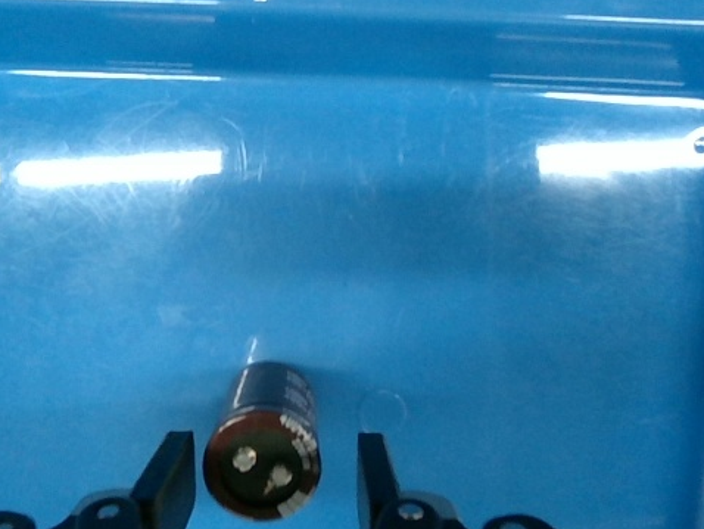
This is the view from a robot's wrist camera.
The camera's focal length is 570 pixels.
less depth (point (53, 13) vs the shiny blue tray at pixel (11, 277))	Point (53, 13).
